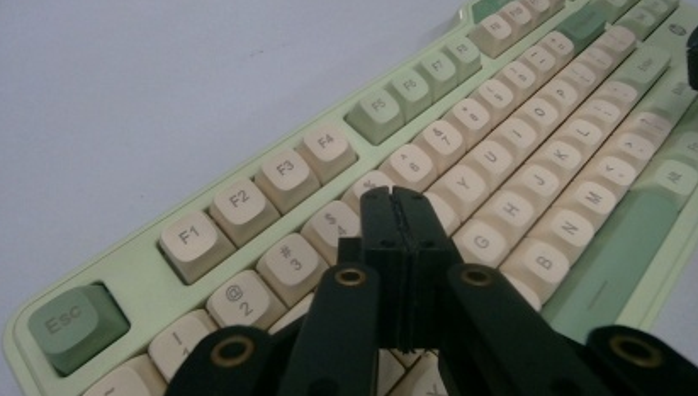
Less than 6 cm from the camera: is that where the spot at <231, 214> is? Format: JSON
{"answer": false}
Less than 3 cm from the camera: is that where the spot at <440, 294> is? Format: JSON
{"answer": false}
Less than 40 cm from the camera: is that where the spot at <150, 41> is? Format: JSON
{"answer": true}
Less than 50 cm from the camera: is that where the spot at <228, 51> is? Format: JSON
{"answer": true}
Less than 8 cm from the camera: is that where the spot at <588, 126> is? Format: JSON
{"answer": false}
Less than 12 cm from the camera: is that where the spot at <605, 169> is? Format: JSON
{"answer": false}
